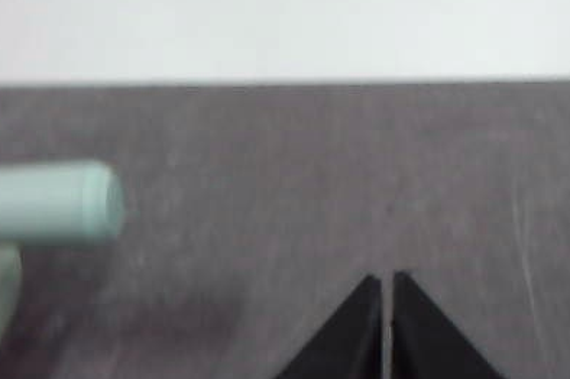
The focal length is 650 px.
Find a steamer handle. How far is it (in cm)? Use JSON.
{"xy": [19, 201], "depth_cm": 24.6}
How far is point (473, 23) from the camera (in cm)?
73.4
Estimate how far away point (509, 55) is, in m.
0.75
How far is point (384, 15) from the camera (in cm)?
72.0
